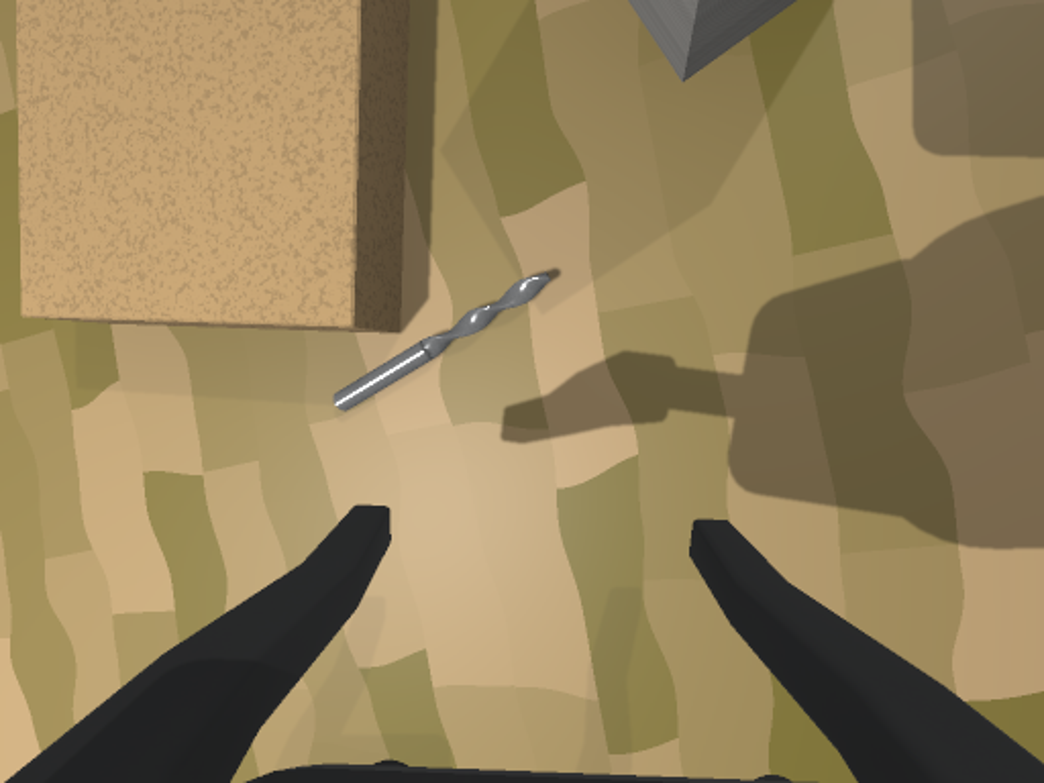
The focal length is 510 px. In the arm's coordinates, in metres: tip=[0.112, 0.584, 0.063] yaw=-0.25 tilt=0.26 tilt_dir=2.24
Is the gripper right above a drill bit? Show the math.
Drill bit: at (435, 343)
Going straight down, the gripper lands at: (565, 484)
Error right in the picture ≈ -0.049 m
Error up in the picture ≈ 0.049 m
Picture right, in the arm's axes = (cos(yaw), sin(yaw)) = (cos(-0.25), sin(-0.25)) = (0.969, -0.247)
Picture up, in the arm's axes = (-sin(yaw), cos(yaw)) = (0.247, 0.969)
Move = error right × picture right + error up × picture up = -0.049 × (0.969, -0.247) + 0.049 × (0.247, 0.969) = (-0.035, 0.060) m
New position = tip + move = (0.112, 0.584) + (-0.035, 0.060) = (0.077, 0.644) m
Length of the move = √((-0.035)² + 0.060²) = 0.069 m
Lined up (within 0.02 m)? 0.069 ≥ 0.02, so no
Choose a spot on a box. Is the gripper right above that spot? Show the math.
Box: at (213, 162)
Going straight down, the gripper lands at: (565, 484)
Error right in the picture ≈ -0.115 m
Error up in the picture ≈ 0.103 m
Picture right, in the arm's axes = (cos(yaw), sin(yaw)) = (cos(-0.25), sin(-0.25)) = (0.969, -0.247)
Picture up, in the arm's axes = (-sin(yaw), cos(yaw)) = (0.247, 0.969)
Move = error right × picture right + error up × picture up = -0.115 × (0.969, -0.247) + 0.103 × (0.247, 0.969) = (-0.086, 0.128) m
New position = tip + move = (0.112, 0.584) + (-0.086, 0.128) = (0.026, 0.712) m
Length of the move = √((-0.086)² + 0.128²) = 0.154 m
Lined up (within 0.02 m)? 0.154 ≥ 0.02, so no
